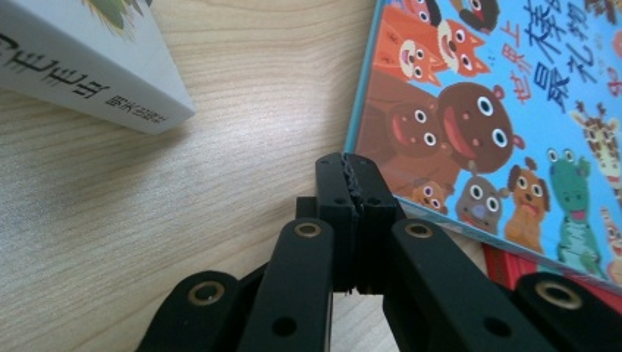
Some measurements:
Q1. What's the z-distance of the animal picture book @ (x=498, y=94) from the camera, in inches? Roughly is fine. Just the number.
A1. 6

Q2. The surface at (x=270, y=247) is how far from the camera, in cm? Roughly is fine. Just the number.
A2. 11

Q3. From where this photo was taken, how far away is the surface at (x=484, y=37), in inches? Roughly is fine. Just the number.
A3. 7

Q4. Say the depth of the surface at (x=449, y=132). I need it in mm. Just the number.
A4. 141

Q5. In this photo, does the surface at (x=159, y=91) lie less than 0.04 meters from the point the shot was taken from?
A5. No

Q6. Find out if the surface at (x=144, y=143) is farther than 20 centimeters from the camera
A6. No

